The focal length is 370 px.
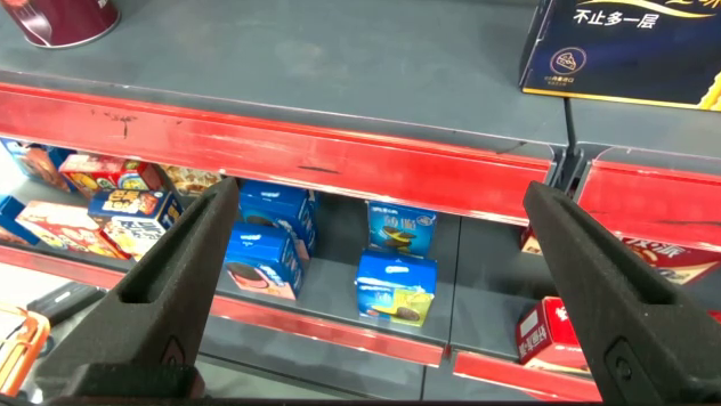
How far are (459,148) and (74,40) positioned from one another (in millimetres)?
291

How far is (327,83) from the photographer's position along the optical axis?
234 millimetres

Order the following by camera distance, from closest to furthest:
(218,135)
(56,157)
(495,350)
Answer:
(218,135) < (495,350) < (56,157)

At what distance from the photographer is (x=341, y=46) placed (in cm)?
25.9

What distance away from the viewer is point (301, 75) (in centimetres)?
24.0

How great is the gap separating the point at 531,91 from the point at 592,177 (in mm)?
62

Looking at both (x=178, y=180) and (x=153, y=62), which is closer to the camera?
(x=153, y=62)

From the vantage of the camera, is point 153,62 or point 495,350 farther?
point 495,350

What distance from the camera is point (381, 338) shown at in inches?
21.85

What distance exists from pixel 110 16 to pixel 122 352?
32.2 centimetres

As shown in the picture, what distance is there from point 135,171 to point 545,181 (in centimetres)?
62.6

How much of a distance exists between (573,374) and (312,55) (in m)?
0.528

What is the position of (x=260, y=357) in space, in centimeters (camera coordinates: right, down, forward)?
(-23.9, 37.0, 88.7)

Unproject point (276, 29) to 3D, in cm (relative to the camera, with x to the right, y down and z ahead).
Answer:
(-6.3, -13.0, 27.6)

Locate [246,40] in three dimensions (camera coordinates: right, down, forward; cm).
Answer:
(-8.2, -11.8, 26.8)

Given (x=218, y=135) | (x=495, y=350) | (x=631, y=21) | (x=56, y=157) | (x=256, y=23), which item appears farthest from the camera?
(x=56, y=157)

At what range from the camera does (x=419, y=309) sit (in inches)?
19.52

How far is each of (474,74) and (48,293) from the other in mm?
1335

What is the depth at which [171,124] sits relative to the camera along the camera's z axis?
0.775 feet

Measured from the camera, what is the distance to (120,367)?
0.061 meters

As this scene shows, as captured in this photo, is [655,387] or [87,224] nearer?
[655,387]

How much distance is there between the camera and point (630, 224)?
204 mm

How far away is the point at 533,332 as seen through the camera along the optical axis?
0.483m
